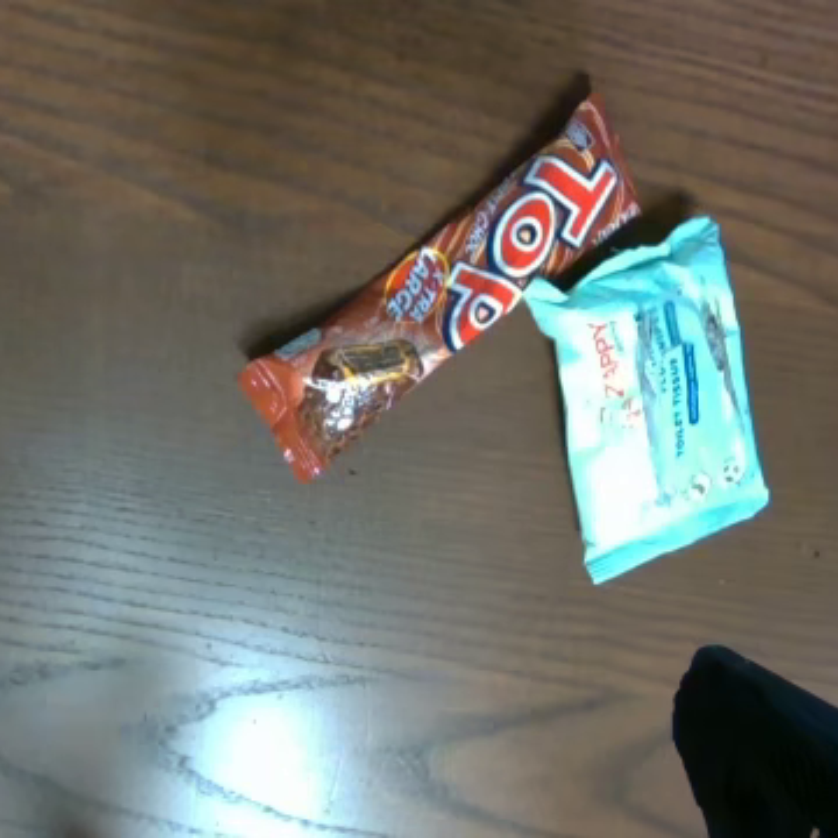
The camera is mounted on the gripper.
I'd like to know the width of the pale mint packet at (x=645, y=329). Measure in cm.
7.0

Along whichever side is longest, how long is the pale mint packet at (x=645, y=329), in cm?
12.1

